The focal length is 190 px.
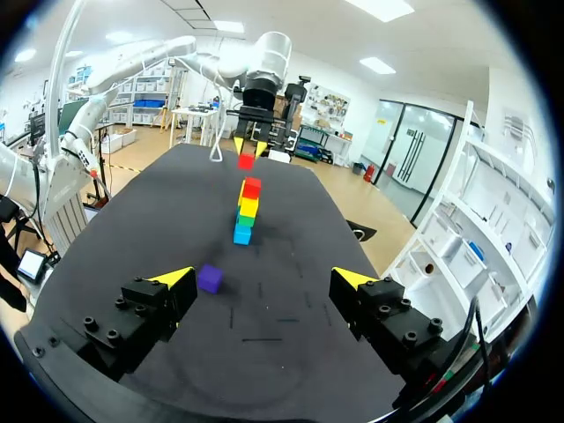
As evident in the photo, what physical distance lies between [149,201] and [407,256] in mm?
1717

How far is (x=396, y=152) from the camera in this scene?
3.562 m

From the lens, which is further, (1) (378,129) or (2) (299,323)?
(1) (378,129)

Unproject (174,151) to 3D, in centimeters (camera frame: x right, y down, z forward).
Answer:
(-41.3, -23.4, 70.0)

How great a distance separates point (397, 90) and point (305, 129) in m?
2.877

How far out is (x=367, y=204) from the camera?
299.1 centimetres

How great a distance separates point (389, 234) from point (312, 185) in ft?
7.302

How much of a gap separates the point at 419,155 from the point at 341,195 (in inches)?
83.05

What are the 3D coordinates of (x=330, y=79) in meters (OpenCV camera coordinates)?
(1.517, -3.161, 3.719)

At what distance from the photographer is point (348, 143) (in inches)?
175.96

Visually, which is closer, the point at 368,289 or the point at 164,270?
the point at 368,289

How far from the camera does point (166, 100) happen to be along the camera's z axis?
3619 mm

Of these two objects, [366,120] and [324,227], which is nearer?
[324,227]

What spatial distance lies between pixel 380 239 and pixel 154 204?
8.077 ft

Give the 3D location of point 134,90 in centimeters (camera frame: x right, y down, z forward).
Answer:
(-364.2, -309.5, 325.6)

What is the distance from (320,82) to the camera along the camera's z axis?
148.33 inches

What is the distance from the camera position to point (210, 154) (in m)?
0.759

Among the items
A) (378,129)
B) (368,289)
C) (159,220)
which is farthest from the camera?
(378,129)

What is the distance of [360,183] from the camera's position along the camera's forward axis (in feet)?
12.780

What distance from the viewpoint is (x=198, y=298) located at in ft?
0.784

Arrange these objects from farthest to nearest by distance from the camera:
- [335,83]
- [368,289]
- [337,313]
[335,83], [337,313], [368,289]

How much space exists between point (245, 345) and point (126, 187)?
48.5cm

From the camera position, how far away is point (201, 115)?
2.244 meters
